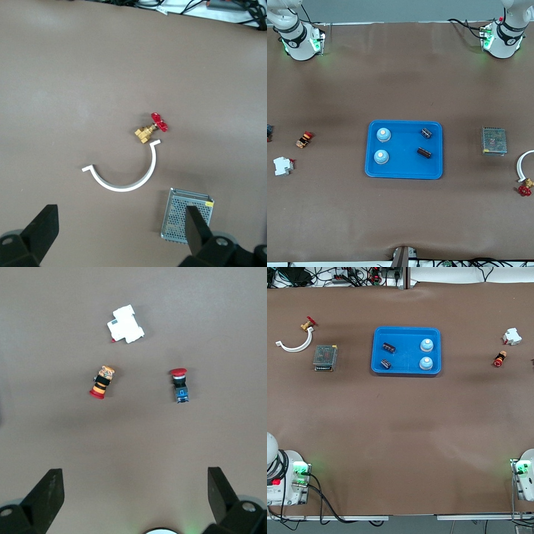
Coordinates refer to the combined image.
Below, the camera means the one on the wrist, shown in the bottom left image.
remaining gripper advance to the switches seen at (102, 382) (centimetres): 42.4
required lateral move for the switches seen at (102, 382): left
